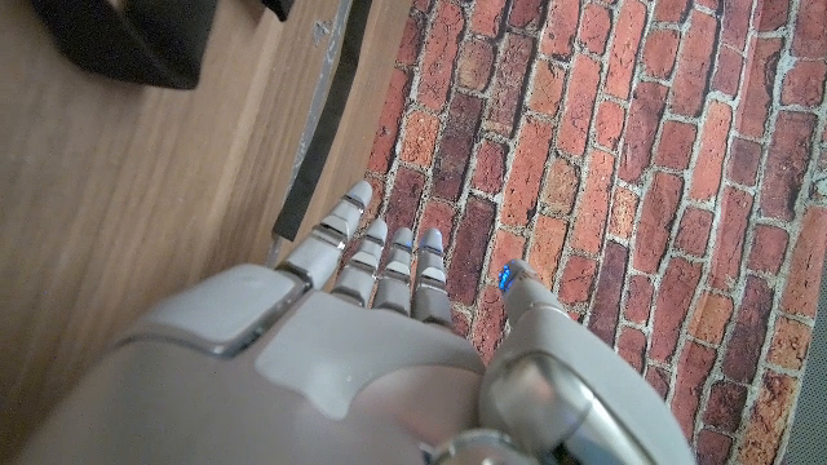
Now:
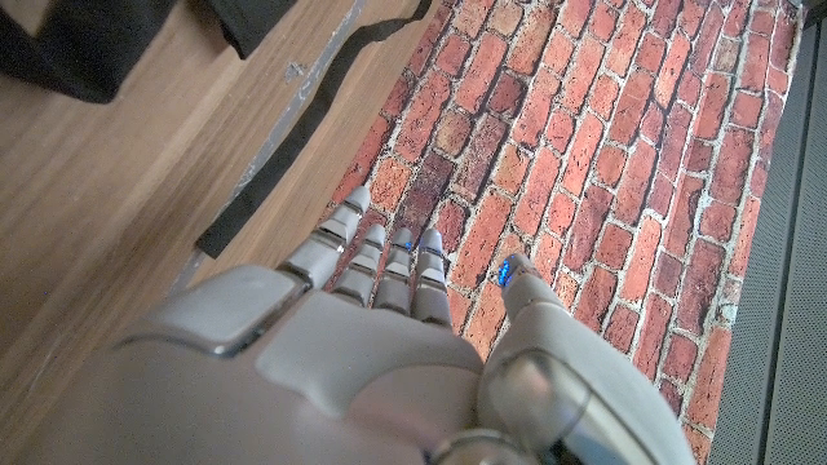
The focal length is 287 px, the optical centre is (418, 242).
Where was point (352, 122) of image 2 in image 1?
[373, 80]
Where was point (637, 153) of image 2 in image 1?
[693, 28]
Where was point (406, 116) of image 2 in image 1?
[423, 61]
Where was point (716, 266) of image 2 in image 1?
[806, 138]
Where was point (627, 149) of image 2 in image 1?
[679, 27]
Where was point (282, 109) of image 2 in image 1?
[316, 76]
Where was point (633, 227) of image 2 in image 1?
[697, 118]
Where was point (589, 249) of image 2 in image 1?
[647, 155]
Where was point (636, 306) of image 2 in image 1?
[709, 205]
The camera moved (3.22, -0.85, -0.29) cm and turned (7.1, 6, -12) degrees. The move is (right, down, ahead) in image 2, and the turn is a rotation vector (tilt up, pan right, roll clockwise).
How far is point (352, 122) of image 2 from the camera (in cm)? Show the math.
In image 1: (373, 80)
Lens distortion: small, but non-square pixels can throw off triangulation
Depth by eye ≈ 42.2 cm
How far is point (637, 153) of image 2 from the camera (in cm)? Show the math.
In image 1: (693, 28)
Lens distortion: small, but non-square pixels can throw off triangulation
Depth by eye ≈ 64.4 cm
